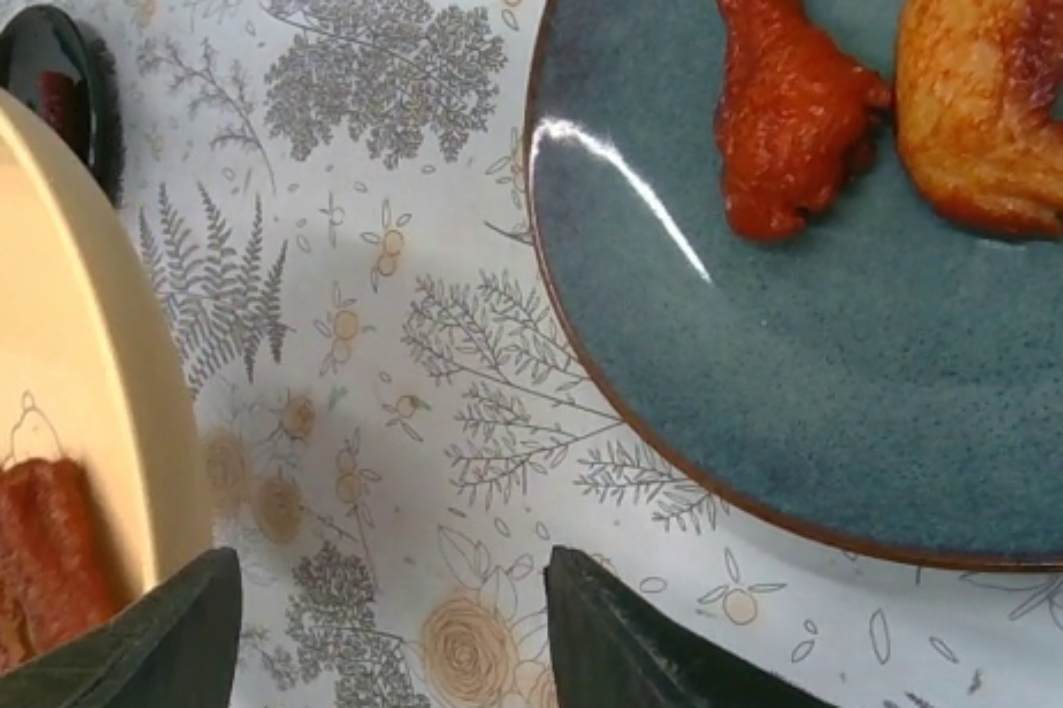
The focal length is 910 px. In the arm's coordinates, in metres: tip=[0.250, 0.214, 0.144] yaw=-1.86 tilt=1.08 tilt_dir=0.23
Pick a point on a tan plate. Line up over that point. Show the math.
Tan plate: at (49, 359)
Going straight down, the gripper lands at: (723, 520)
Gap right in the image ≈ -0.109 m
Gap up in the image ≈ 0.041 m
Image right, in the arm's axes = (cos(yaw), sin(yaw)) = (cos(-1.86), sin(-1.86)) = (-0.285, -0.958)
Image up, in the arm's axes = (-sin(yaw), cos(yaw)) = (0.958, -0.285)
Move = gap right × image right + gap up × image up = -0.109 × (-0.285, -0.958) + 0.041 × (0.958, -0.285) = (0.070, 0.093) m
Target = tip + move = (0.250, 0.214) + (0.070, 0.093) = (0.320, 0.307) m
Distance to move = √(0.070² + 0.093²) = 0.116 m
Already lined up (within 0.02 m)? 0.116 ≥ 0.02, so no
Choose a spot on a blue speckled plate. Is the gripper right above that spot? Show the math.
Blue speckled plate: at (903, 387)
Going straight down, the gripper lands at: (723, 520)
Gap right in the image ≈ 0.048 m
Gap up in the image ≈ 0.033 m
Image right, in the arm's axes = (cos(yaw), sin(yaw)) = (cos(-1.86), sin(-1.86)) = (-0.285, -0.958)
Image up, in the arm's axes = (-sin(yaw), cos(yaw)) = (0.958, -0.285)
Move = gap right × image right + gap up × image up = 0.048 × (-0.285, -0.958) + 0.033 × (0.958, -0.285) = (0.018, -0.055) m
Target = tip + move = (0.250, 0.214) + (0.018, -0.055) = (0.268, 0.159) m
Distance to move = √(0.018² + (-0.055)²) = 0.058 m
Lined up (within 0.02 m)? 0.058 ≥ 0.02, so no
